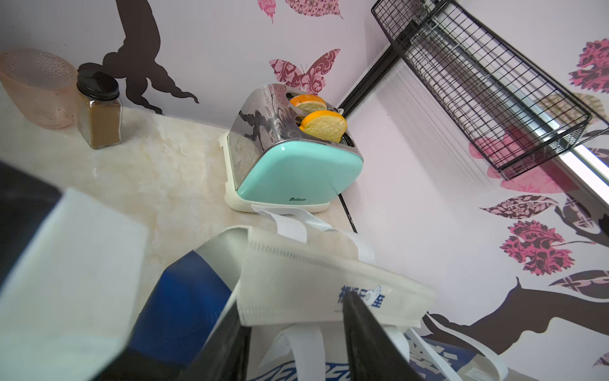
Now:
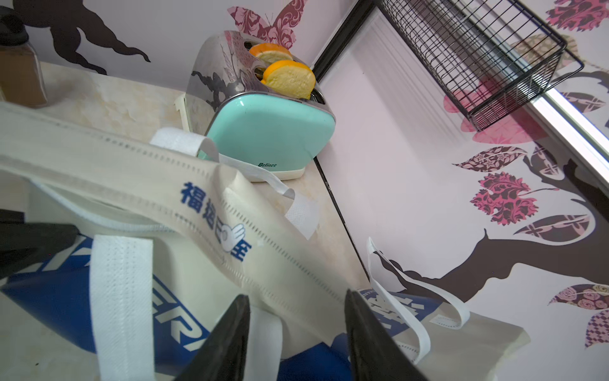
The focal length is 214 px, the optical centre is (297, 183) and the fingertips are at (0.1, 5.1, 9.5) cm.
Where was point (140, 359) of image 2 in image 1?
out of view
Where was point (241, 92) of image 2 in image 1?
[284, 139]
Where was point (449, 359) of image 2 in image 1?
out of view
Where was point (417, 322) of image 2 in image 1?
[454, 373]
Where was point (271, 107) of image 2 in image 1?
[309, 152]
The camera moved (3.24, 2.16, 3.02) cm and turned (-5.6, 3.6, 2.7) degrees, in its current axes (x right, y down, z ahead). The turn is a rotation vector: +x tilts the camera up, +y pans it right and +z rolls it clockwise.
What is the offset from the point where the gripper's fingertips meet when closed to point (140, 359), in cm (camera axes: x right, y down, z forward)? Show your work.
Same point in image 1: out of view, so can't triangulate
Estimated depth ≈ 10.5 cm
Right of the camera ≈ -7.7 cm
Down from the camera ≈ 8.1 cm
Offset = (right, down, depth) - fingertips = (-7.7, 8.1, 10.5) - (0.1, 5.1, 9.5) = (-7.8, 3.0, 1.0) cm
Between the fingers? no
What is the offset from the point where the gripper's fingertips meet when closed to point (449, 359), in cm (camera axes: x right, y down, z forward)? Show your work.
Same point in image 1: out of view, so can't triangulate
Estimated depth ≈ 18.0 cm
Right of the camera ≈ 12.9 cm
Down from the camera ≈ 13.9 cm
Offset = (right, down, depth) - fingertips = (12.9, 13.9, 18.0) - (0.1, 5.1, 9.5) = (12.8, 8.8, 8.5) cm
Between the fingers? no
